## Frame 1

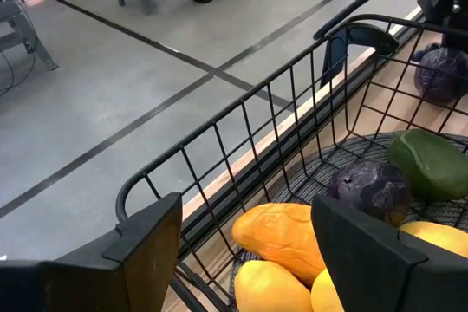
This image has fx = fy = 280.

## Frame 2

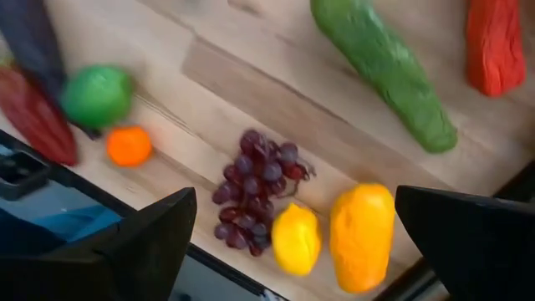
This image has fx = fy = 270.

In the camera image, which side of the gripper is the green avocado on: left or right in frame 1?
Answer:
right
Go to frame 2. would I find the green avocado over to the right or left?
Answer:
left
